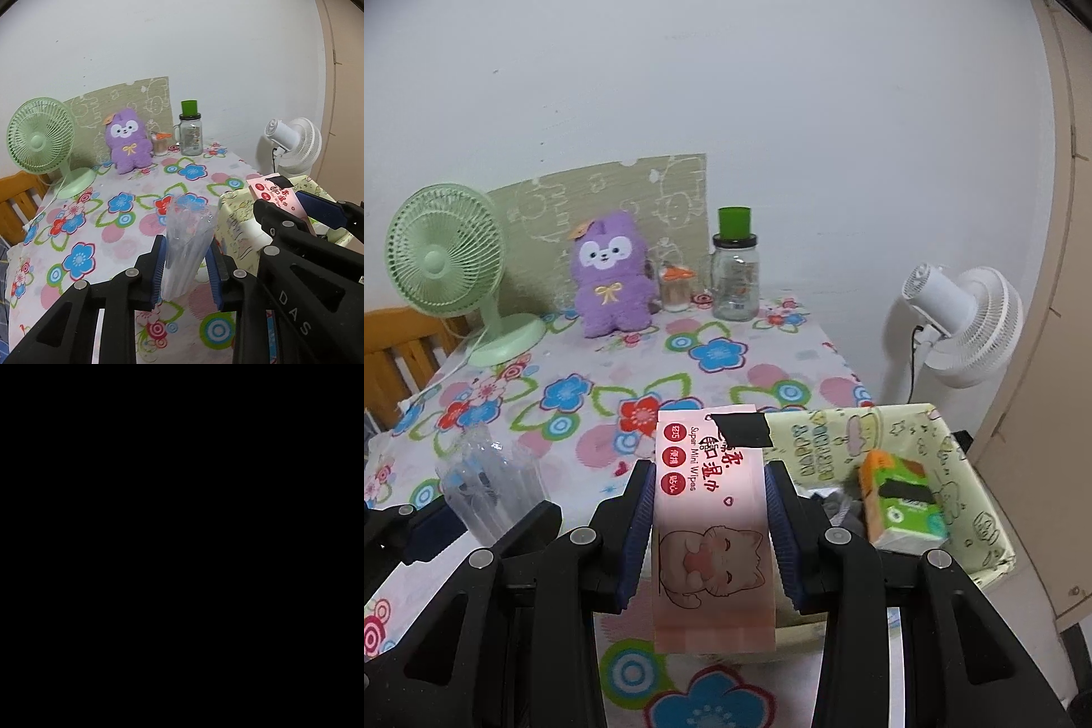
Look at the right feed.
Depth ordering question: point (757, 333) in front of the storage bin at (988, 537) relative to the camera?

No.

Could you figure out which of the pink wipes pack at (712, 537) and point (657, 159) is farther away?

point (657, 159)

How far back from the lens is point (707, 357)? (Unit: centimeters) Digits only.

48.6

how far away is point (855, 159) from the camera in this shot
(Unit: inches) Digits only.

22.8

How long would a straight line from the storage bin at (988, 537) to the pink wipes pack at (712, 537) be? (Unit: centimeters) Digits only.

18.7

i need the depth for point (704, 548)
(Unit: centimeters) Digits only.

9.9

